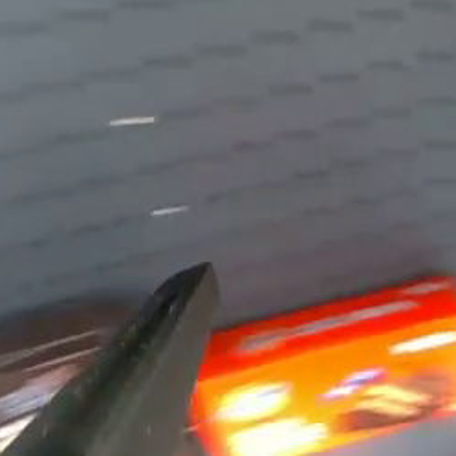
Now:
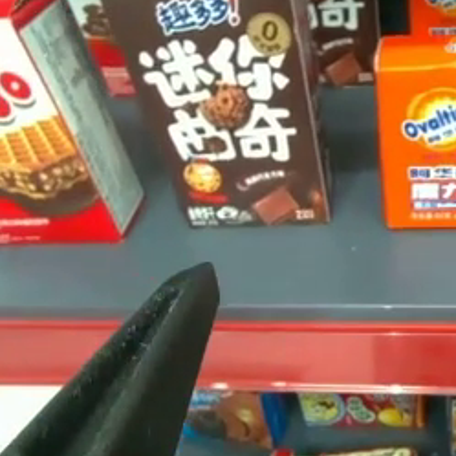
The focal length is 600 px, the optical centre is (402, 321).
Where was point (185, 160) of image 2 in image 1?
out of view
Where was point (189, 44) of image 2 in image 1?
out of view
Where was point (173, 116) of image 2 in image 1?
out of view
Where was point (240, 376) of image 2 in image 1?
out of view
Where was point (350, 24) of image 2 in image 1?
out of view
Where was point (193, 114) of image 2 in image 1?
out of view
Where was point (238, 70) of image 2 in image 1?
out of view
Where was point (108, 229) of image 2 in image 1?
out of view
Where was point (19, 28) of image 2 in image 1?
out of view
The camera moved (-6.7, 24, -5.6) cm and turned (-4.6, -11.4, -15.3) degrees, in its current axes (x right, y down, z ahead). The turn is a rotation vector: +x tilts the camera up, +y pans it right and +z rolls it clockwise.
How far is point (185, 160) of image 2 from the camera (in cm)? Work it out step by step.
Match in image 1: out of view, so can't triangulate
Depth by eye ≈ 33.2 cm
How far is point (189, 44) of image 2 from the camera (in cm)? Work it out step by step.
Match in image 1: out of view, so can't triangulate
Depth by eye ≈ 28.1 cm
